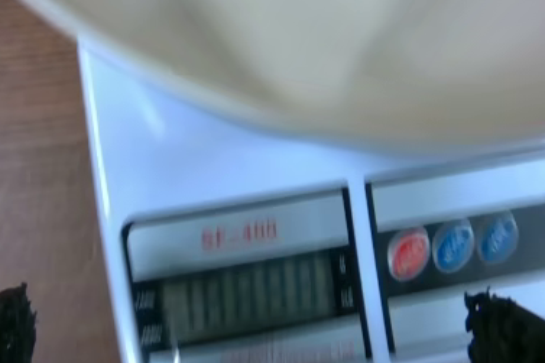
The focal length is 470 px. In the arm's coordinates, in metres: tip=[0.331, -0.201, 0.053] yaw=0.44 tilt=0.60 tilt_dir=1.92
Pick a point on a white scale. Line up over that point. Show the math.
White scale: at (298, 250)
Where the gripper would land: (250, 286)
Gap right in the image ~ 0.014 m
Gap up in the image ~ 0.011 m
Image right, in the arm's axes = (cos(yaw), sin(yaw)) = (cos(0.44), sin(0.44)) = (0.905, 0.426)
Image up, in the arm's axes = (-sin(yaw), cos(yaw)) = (-0.426, 0.905)
Move = gap right * image right + gap up * image up = 0.014 * (0.905, 0.426) + 0.011 * (-0.426, 0.905) = (0.008, 0.016) m
New position = tip + move = (0.331, -0.201) + (0.008, 0.016) = (0.339, -0.185) m
Length of the move = sqrt(0.008**2 + 0.016**2) = 0.018 m
Lined up before moving (within 0.02 m)? 0.018 < 0.02, so yes
